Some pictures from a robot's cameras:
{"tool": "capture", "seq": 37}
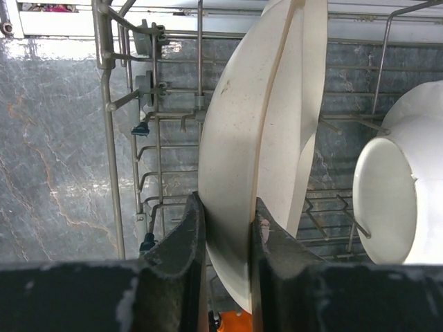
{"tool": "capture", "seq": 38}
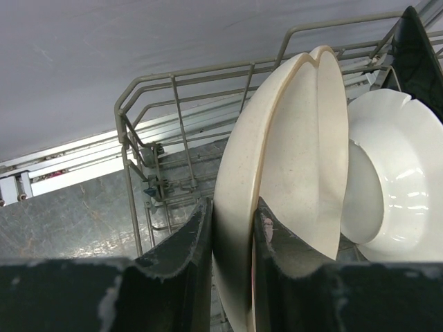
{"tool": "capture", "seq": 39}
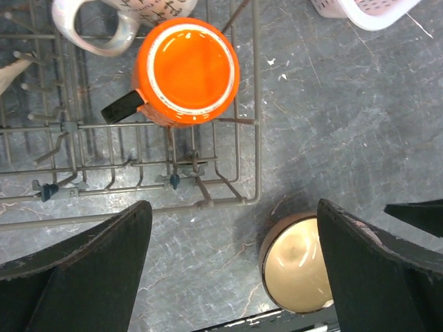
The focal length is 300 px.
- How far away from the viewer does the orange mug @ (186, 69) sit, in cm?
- 23.7 cm
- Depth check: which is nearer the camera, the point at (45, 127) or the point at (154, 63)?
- the point at (154, 63)
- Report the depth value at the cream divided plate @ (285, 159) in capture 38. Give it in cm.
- 21.2 cm
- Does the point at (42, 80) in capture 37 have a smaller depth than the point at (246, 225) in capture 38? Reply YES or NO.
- NO
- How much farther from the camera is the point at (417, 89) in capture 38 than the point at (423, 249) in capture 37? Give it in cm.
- 5.2 cm
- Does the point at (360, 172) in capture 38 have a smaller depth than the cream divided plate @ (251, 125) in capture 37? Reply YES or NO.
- NO
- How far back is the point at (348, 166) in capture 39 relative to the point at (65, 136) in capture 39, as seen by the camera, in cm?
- 8.4 cm
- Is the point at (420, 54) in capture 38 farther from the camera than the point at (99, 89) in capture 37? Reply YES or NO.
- NO
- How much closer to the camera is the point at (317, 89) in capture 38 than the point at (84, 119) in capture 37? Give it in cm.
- 12.5 cm
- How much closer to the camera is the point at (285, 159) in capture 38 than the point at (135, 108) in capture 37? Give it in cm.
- 11.9 cm
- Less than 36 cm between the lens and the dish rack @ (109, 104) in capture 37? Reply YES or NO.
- YES
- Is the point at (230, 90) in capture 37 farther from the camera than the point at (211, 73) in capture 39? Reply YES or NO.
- NO
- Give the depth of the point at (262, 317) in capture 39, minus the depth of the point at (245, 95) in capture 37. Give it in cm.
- 32.0 cm
